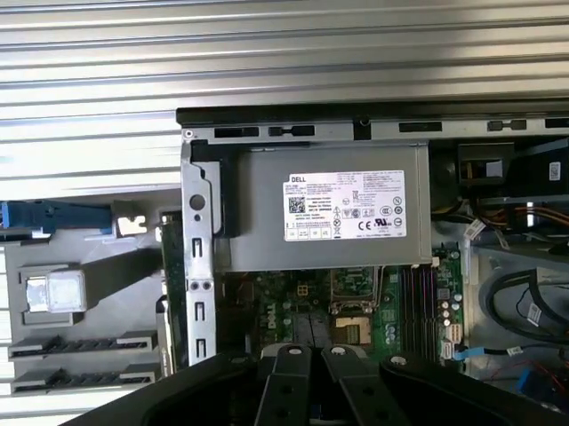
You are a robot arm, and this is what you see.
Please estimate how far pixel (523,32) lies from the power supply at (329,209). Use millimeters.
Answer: ~337 mm
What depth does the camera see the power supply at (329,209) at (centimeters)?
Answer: ~22.4 cm
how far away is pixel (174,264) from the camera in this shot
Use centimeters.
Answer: ~31.5 cm
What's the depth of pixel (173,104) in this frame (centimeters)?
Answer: ~37.6 cm
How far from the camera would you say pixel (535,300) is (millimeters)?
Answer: ~357 mm
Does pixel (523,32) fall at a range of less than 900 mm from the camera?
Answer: Yes
